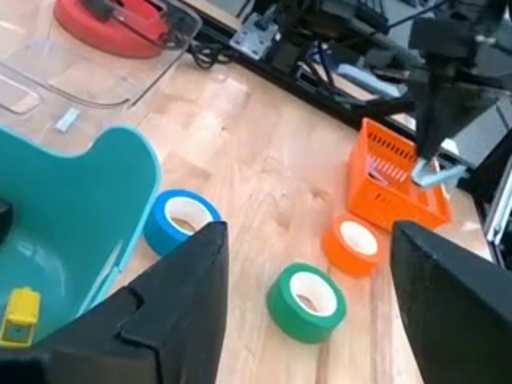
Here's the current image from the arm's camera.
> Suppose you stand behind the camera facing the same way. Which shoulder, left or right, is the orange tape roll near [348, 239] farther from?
Left
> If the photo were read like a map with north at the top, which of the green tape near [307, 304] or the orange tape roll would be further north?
The orange tape roll
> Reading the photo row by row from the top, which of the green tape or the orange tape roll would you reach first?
The orange tape roll
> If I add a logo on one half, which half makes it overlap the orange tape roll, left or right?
Right
